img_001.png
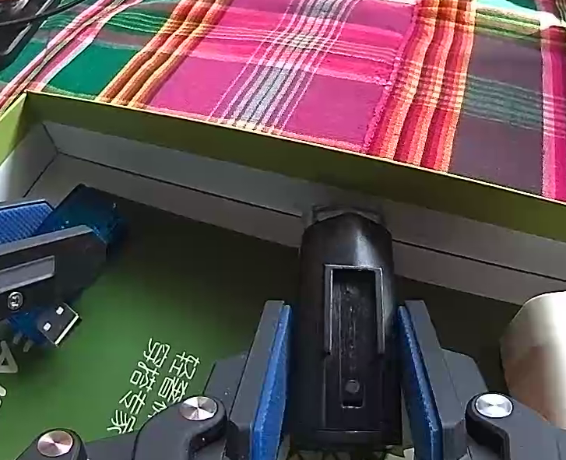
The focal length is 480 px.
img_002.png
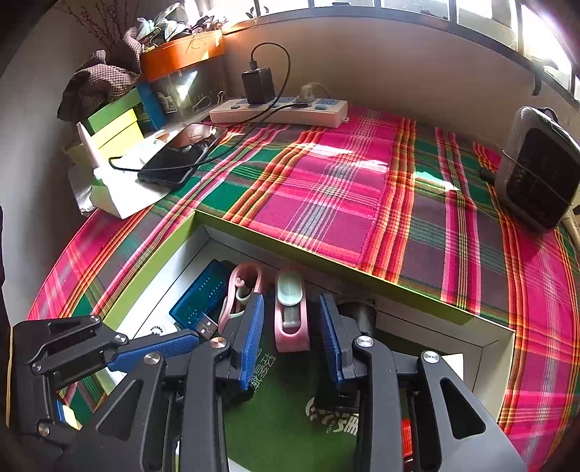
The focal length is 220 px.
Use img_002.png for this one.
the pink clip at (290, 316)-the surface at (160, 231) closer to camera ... the pink clip at (290, 316)
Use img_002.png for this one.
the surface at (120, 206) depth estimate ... 20.0 centimetres
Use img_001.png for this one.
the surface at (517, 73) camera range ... 19.4 centimetres
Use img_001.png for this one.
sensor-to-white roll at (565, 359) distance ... 8.8 centimetres
